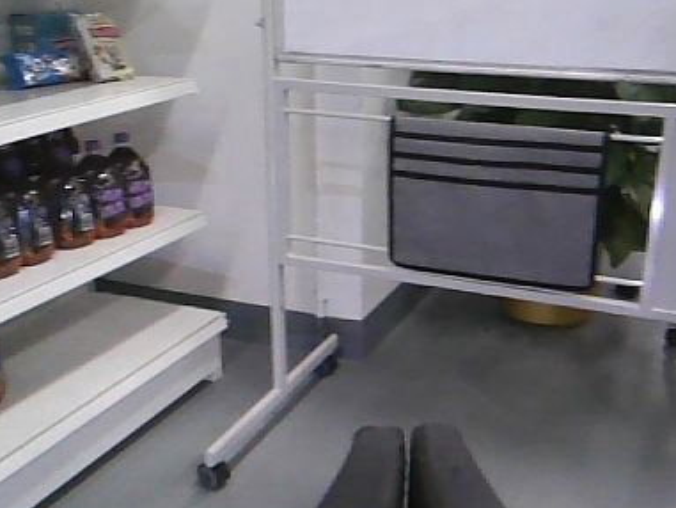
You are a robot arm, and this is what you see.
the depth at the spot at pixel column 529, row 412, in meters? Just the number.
2.02

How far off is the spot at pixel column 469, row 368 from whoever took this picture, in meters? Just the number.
2.24

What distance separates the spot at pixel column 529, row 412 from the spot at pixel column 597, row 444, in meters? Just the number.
0.19

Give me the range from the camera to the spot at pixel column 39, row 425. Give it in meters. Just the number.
1.68

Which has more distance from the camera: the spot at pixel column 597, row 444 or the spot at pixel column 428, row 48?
spot at pixel column 597, row 444

